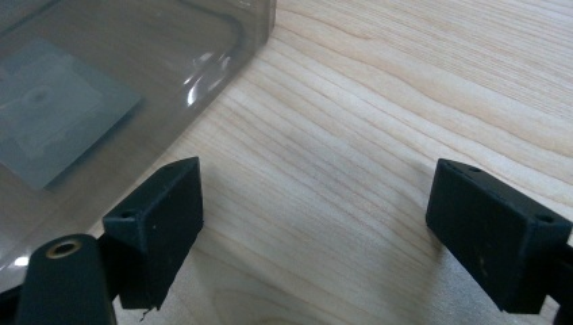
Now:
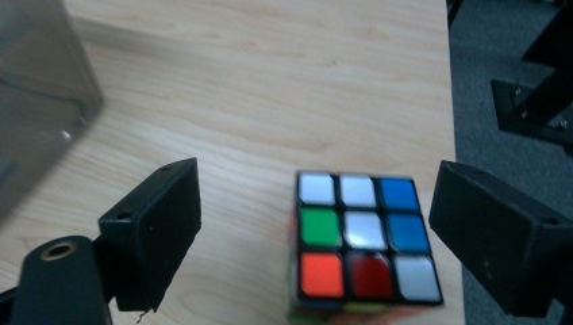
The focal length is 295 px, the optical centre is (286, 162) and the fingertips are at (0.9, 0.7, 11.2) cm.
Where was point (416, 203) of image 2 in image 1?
out of view
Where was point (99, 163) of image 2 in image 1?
[256, 122]
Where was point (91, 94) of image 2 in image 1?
[256, 12]
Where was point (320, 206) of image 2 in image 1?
out of view
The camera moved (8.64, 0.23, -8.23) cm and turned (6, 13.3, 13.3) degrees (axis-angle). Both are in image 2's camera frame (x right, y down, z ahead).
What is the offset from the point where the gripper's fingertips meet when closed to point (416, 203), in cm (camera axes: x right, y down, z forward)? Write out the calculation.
Same point in image 1: out of view, so can't triangulate
Depth ≈ 13.1 cm
Right of the camera = (x − centre x) × depth ÷ focal length = (416 − 286) × 13.1 ÷ 295 = 5.8 cm
Down from the camera = (y − centre y) × depth ÷ focal length = (203 − 162) × 13.1 ÷ 295 = 1.8 cm
From the fingertips = (right, down, depth) − fingertips = (5.8, 1.8, 13.1) − (0.9, 0.7, 11.2) = (4.9, 1.1, 1.9) cm
Between the fingers? maybe
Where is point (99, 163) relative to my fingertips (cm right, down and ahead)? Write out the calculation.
Same point in image 1: (256, 122)
Lens distortion: small
Corrected for the turn = (256, 122) rotated by (-6, -13.3, -13.3) degrees = (180, 168)
Shift in x = 180 − 99 = 81 px
Pixels from centre = 180 − 286 = -106 px
Depth = (focal length × move right − pixels from centre × move ahead) ÷ shift = (295 × 8.64 − (-106) × (-8.23)) ÷ 81 = (2548.8 − 872.38) ÷ 81 = 1676.42 ÷ 81 = 20.7 cm
Right of the camera = (x − centre x) × depth ÷ focal length = (99 − 286) × 20.7 ÷ 295 = -13.1 cm
Down from the camera = (y − centre y) × depth ÷ focal length = (163 − 162) × 20.7 ÷ 295 = 0.1 cm
From the fingertips = (right, down, depth) − fingertips = (-13.1, 0.1, 20.7) − (0.9, 0.7, 11.2) = (-14.0, -0.6, 9.5) cm
Between the fingers? no
